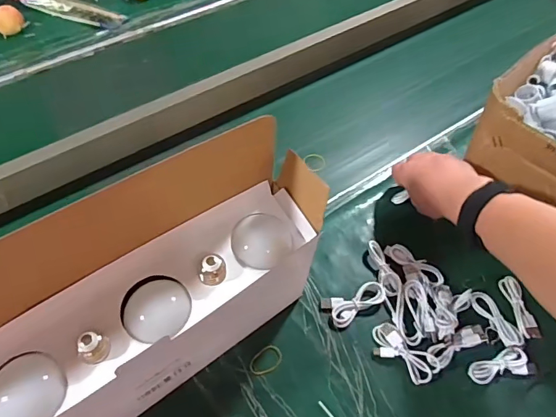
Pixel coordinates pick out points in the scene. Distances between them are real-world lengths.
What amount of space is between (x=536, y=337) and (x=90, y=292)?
19.22 inches

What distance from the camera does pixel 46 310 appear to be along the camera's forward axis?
0.367 metres

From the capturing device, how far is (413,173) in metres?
0.545

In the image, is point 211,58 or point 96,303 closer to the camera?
point 96,303

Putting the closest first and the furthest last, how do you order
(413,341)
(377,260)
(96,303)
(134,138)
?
(96,303) → (413,341) → (377,260) → (134,138)

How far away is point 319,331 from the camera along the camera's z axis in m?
0.509

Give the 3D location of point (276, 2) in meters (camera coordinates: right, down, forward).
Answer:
(-0.003, -0.450, 0.966)

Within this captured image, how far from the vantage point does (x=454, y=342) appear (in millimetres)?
499

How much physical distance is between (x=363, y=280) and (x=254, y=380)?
0.178 m

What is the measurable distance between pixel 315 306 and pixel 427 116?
50.0 cm

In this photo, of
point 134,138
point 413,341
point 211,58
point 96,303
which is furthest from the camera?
point 211,58

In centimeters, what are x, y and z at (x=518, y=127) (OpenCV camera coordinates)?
(27.2, -9.2, 50.3)

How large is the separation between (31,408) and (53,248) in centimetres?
18.5

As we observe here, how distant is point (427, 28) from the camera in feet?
2.915

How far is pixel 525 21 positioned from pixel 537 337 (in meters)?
0.799

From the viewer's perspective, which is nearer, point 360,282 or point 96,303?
point 96,303

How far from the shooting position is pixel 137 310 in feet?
1.258

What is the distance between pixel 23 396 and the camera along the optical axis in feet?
1.110

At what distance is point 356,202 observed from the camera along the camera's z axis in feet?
2.013

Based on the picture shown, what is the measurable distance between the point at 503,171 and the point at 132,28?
68.7cm

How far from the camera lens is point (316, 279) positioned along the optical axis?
54.5 cm

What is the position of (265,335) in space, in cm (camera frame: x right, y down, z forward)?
(-1.4, 14.5, 50.4)

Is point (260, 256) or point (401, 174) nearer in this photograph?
point (260, 256)
